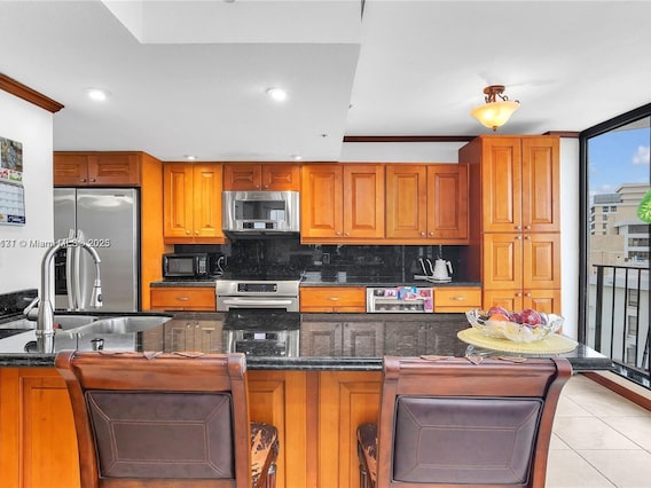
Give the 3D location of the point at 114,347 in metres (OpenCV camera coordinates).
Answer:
(-0.75, 0.37, 1.39)

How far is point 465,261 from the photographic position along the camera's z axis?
13.2 feet

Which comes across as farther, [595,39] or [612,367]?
[595,39]

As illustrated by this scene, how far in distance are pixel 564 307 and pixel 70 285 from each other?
14.9ft

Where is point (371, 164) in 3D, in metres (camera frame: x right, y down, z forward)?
(0.47, -0.80, 3.92)

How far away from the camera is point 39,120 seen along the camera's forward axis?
2241mm

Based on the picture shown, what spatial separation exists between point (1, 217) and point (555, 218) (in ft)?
13.2

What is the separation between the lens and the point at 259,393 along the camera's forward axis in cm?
145

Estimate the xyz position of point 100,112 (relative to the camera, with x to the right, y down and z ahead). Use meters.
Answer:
(-1.41, -0.82, 2.46)

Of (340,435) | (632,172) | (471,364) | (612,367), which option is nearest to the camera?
(471,364)

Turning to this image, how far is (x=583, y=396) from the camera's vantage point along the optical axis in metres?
3.14

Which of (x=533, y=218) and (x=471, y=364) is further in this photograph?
(x=533, y=218)

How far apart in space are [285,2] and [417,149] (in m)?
2.74

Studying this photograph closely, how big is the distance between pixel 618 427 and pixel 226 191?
3724 millimetres

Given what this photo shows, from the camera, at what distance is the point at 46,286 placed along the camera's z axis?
154 cm

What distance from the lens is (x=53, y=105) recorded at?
226 cm

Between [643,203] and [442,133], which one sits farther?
[442,133]

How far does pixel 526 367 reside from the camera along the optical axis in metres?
0.88

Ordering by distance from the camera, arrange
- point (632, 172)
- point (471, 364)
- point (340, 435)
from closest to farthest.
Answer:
1. point (471, 364)
2. point (340, 435)
3. point (632, 172)

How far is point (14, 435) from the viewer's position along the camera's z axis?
1465mm

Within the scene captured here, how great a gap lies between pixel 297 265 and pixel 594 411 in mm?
2889

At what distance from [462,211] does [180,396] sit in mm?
3470

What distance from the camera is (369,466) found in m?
1.18
